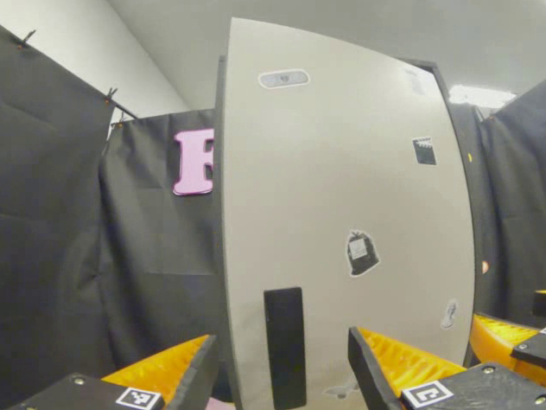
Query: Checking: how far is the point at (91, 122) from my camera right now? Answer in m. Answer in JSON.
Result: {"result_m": 1.014}
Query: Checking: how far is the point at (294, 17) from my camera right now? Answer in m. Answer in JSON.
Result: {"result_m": 1.619}
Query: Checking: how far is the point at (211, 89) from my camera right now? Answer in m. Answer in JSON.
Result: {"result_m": 2.609}
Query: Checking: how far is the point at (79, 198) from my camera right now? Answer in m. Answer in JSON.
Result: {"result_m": 0.932}
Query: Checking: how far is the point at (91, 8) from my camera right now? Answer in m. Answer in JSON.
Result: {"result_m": 1.043}
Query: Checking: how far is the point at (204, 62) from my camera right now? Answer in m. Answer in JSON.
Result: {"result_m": 2.167}
